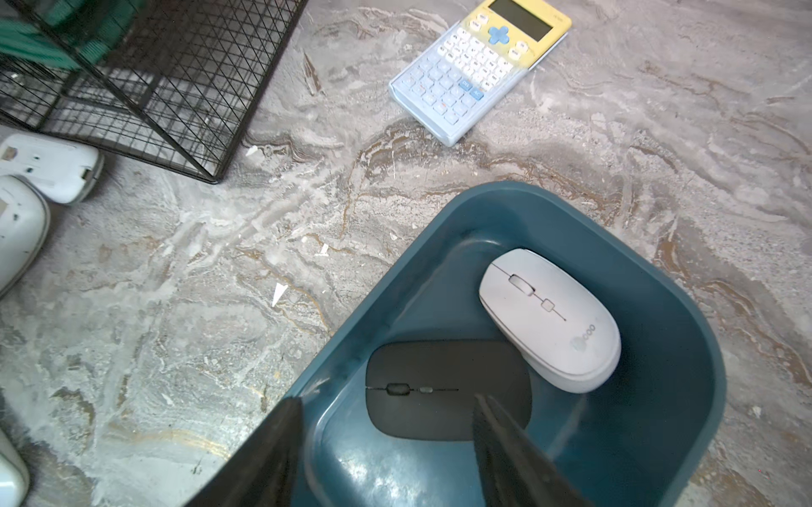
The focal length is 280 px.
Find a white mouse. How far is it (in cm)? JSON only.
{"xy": [548, 320], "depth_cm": 18.7}
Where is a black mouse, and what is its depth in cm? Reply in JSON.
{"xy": [438, 385], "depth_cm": 18.4}
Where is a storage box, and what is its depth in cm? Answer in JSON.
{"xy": [667, 282], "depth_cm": 15.3}
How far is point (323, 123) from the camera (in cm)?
26.9
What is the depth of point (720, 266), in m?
0.216
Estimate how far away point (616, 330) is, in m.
0.184
